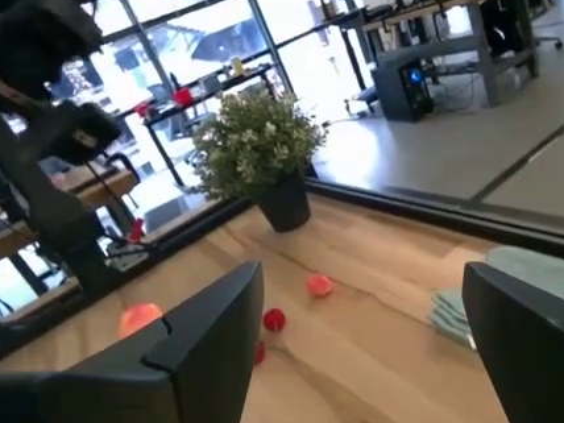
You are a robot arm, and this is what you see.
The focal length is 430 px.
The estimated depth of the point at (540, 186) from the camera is 1.8 metres.
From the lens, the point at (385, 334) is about 0.4 metres away.
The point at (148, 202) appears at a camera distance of 3.3 metres.
